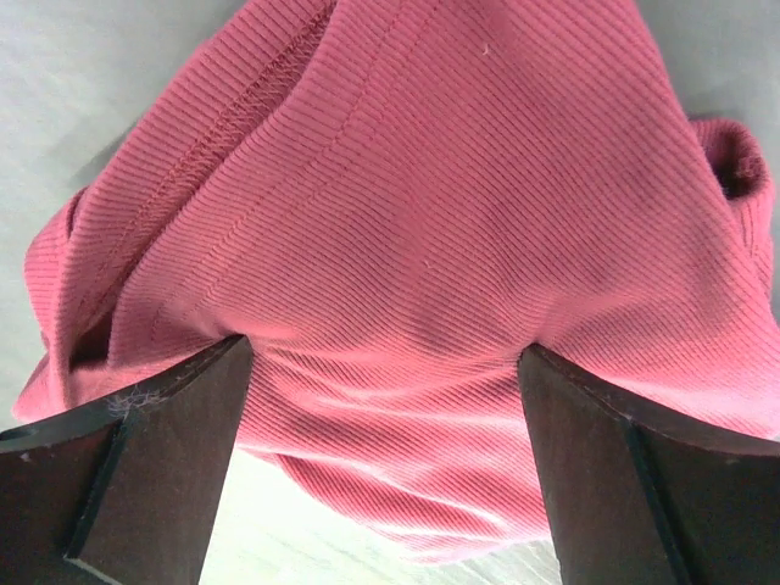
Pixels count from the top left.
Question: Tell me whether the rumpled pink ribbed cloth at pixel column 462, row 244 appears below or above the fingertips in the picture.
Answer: Above

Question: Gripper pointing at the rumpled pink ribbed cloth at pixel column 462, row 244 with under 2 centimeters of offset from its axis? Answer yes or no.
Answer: No

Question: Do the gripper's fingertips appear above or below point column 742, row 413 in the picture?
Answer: Above

